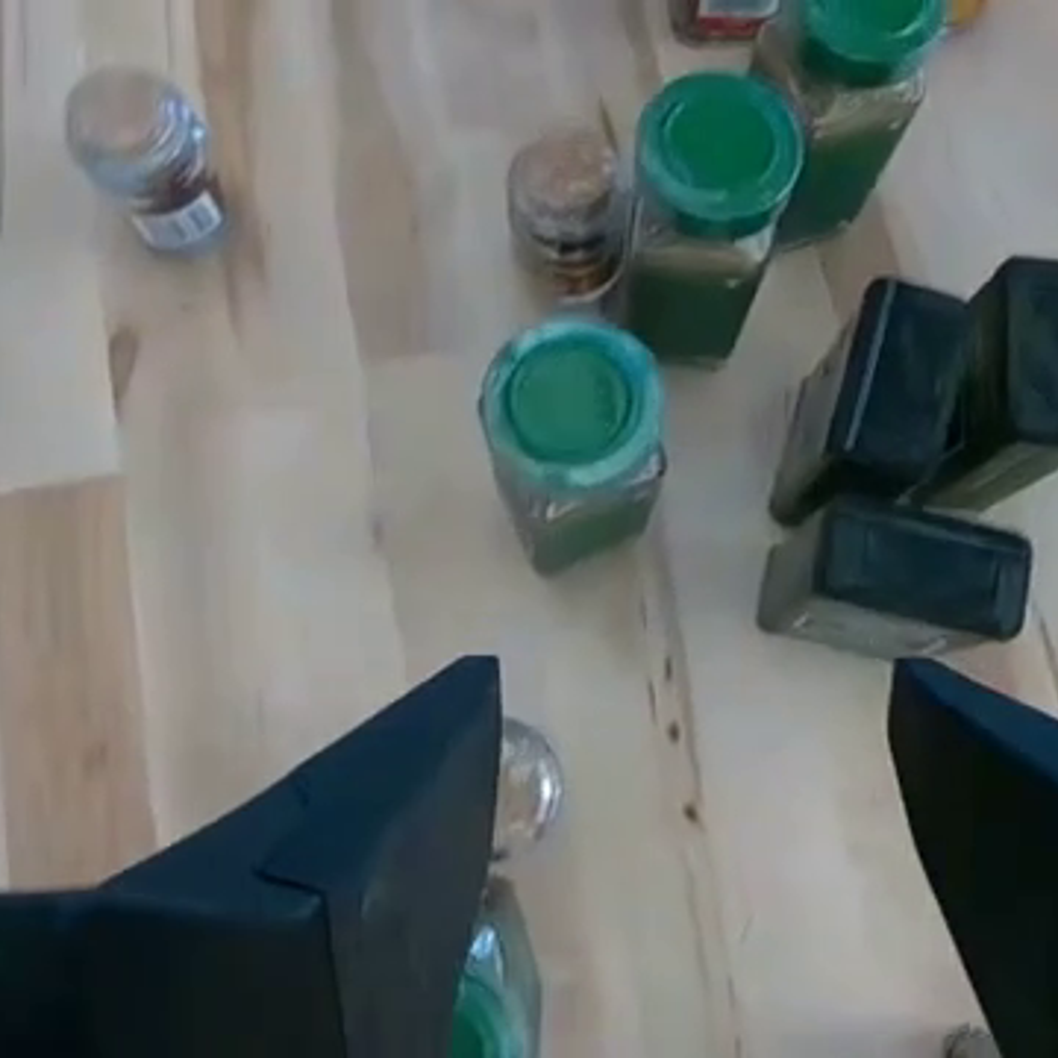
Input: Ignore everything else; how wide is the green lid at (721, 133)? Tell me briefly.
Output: The breadth of the green lid at (721, 133) is about 4.3 centimetres.
